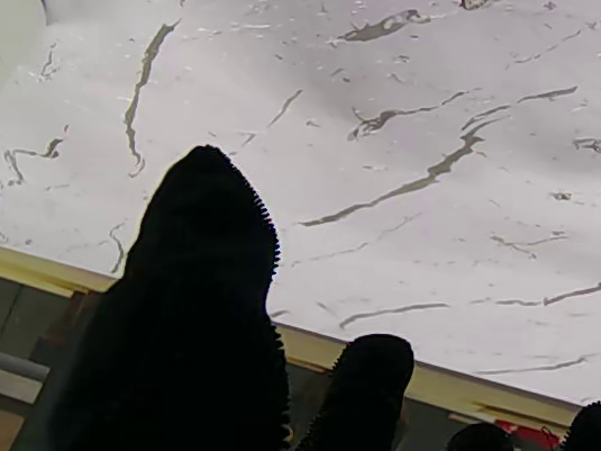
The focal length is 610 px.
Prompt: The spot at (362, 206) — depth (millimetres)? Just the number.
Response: 244

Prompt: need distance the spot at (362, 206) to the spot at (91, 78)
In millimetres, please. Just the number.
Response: 107

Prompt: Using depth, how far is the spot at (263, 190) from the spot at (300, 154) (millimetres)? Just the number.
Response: 44

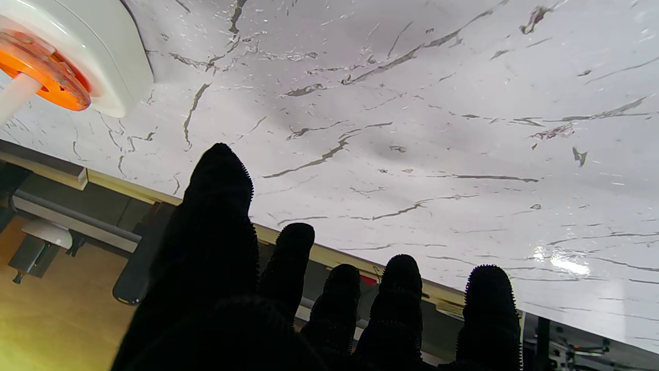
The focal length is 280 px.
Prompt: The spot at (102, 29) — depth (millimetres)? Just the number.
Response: 140

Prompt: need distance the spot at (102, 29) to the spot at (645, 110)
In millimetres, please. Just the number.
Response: 237

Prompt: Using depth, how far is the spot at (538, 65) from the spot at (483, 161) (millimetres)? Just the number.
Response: 60

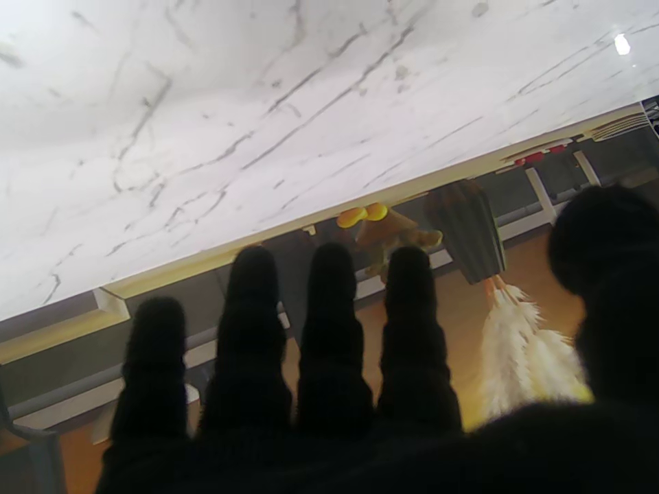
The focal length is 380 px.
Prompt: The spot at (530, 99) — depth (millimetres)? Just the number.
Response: 272

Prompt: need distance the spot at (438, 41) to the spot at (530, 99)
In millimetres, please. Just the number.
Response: 143

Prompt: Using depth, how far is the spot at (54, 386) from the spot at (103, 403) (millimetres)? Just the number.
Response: 70

